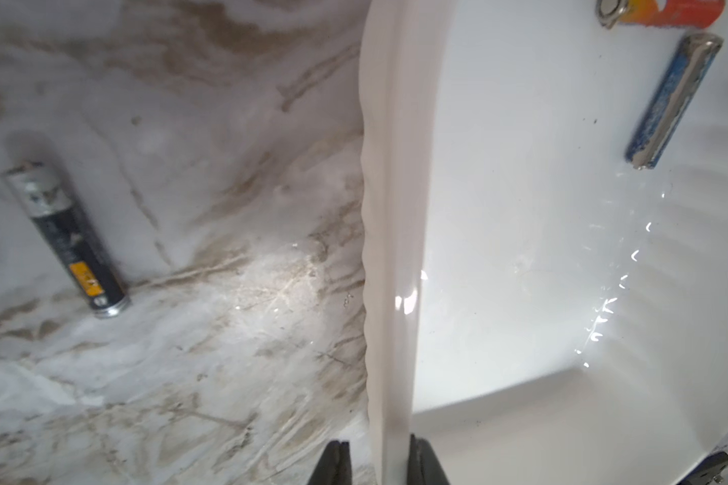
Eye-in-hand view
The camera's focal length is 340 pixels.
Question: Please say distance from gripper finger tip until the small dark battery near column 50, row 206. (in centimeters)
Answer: around 10.6 cm

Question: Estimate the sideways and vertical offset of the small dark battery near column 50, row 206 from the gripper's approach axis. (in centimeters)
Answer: left 8.4 cm / up 6.1 cm

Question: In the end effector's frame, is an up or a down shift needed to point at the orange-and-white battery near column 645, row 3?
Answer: up

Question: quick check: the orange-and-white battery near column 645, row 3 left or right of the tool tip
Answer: right

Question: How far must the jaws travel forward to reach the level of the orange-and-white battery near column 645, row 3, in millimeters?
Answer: around 64 mm

